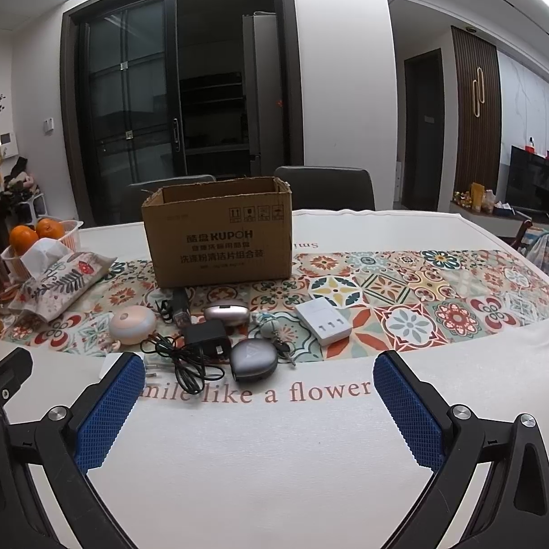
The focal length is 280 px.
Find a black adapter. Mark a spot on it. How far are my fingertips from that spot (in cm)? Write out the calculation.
Where the fingertips would meet: at (260, 350), depth: about 12.9 cm
Black adapter: at (209, 336), depth: about 31.5 cm
Forward = object depth - fingertip depth = 31.5 - 12.9 = 18.6 cm
Right of the fingertips: about -5.7 cm
Down from the fingertips: about 3.6 cm
Straight-line distance = sqrt(forward^2 + right^2 + down^2) = sqrt(18.6^2 + (-5.7)^2 + 3.6^2) = 19.8 cm
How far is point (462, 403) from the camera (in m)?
0.223
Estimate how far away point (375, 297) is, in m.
0.413
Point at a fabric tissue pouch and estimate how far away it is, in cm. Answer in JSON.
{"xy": [47, 296], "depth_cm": 37.0}
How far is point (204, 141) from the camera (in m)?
1.696
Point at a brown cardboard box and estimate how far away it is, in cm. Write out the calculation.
Pixel: (212, 233)
Edges: (147, 238), (291, 226)
Span in pixels = sqrt((291 - 147)^2 + (238 - 226)^2) = 144 px
Actual span: about 22.6 cm
Distance = focal length * actual span / span in pixels = 280 * 22.6 / 144 = 43.9 cm
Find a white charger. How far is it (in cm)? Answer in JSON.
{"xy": [320, 316], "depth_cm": 35.6}
